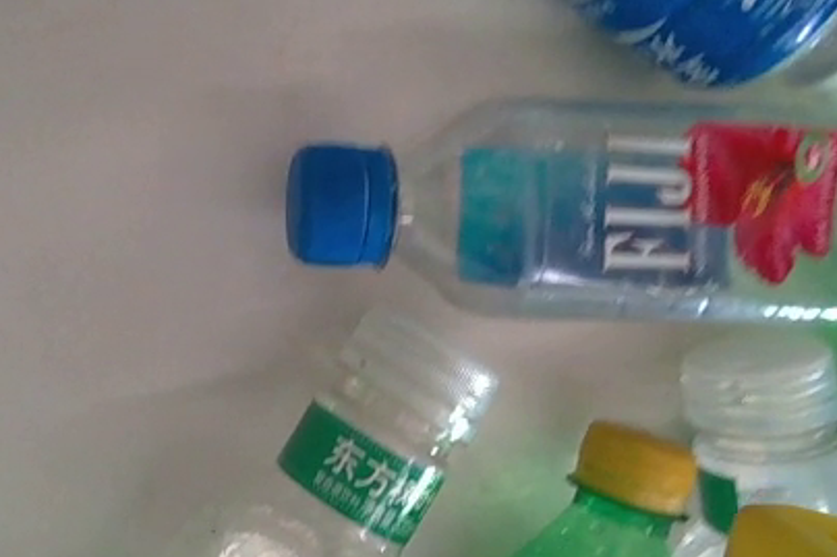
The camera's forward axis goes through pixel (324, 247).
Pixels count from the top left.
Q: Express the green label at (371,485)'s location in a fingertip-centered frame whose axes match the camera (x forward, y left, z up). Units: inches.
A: [3.8, -0.4, -0.8]
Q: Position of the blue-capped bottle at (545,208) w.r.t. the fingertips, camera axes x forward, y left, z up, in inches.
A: [3.8, -2.0, 1.7]
